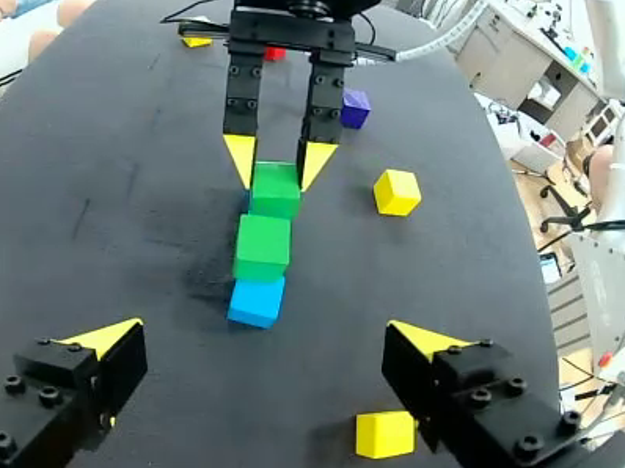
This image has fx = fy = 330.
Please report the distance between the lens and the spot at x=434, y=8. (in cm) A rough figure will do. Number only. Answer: 201
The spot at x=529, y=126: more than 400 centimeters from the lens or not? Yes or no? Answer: No.
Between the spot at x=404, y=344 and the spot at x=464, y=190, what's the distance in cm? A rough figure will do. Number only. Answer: 32
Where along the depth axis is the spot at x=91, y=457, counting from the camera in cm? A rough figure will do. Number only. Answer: 14
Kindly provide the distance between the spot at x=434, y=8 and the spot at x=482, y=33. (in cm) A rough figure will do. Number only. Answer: 66
